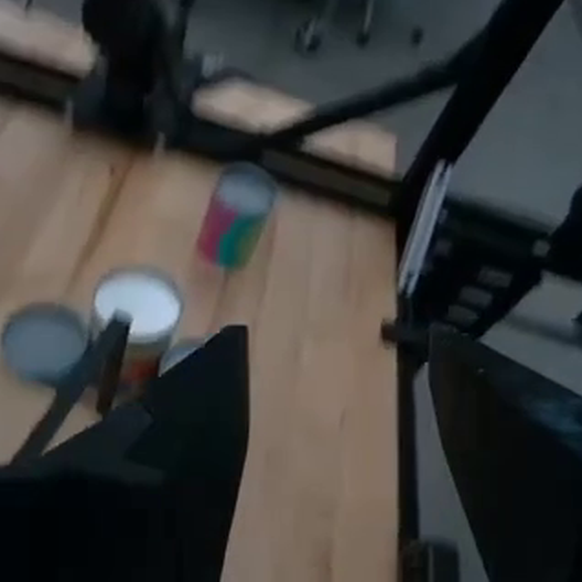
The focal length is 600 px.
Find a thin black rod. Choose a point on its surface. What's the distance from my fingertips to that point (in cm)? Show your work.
Where the fingertips would meet: at (351, 362), depth: about 11.0 cm
Thin black rod: at (518, 22), depth: about 56.6 cm
Forward = object depth - fingertip depth = 56.6 - 11.0 = 45.6 cm
Right of the fingertips: about 20.3 cm
Down from the fingertips: about -24.6 cm
Straight-line distance = sqrt(forward^2 + right^2 + down^2) = sqrt(45.6^2 + 20.3^2 + (-24.6)^2) = 55.6 cm
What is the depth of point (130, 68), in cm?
65.3
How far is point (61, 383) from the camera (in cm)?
45.8
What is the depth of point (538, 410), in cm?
7.3
